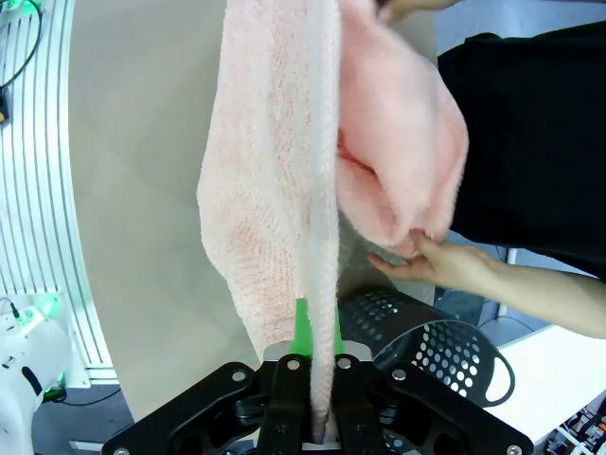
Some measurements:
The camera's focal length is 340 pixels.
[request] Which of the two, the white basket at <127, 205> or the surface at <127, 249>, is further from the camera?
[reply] can't see any white basket
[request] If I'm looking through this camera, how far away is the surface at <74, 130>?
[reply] 0.411 metres
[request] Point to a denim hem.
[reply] denim hem not visible
